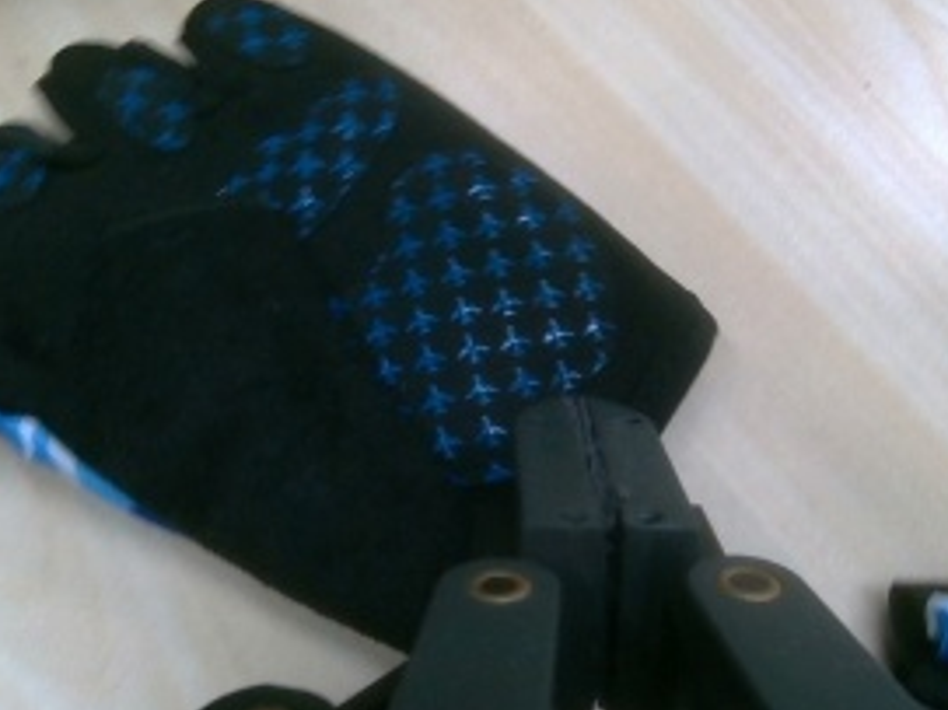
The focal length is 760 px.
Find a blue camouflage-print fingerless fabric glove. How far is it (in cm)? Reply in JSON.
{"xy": [253, 295], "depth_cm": 9.9}
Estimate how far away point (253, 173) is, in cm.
11.0
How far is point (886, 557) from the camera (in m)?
0.123
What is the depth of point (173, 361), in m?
0.095
